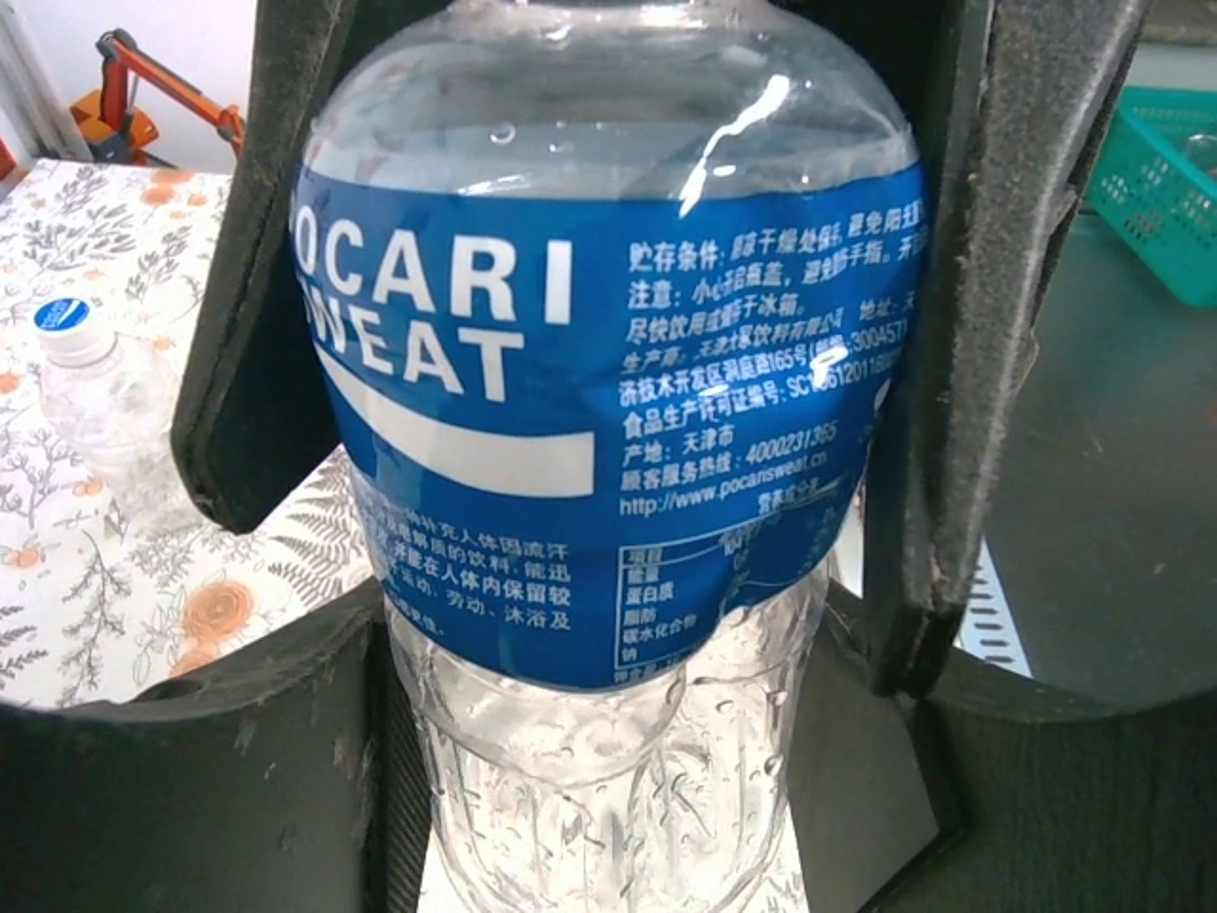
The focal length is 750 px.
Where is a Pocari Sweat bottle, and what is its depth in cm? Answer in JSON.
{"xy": [609, 476], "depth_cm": 6.2}
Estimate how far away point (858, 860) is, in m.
0.090
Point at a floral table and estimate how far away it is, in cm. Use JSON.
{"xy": [115, 569], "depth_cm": 46.0}
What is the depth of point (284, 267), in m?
0.077
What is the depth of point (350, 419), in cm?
7.0
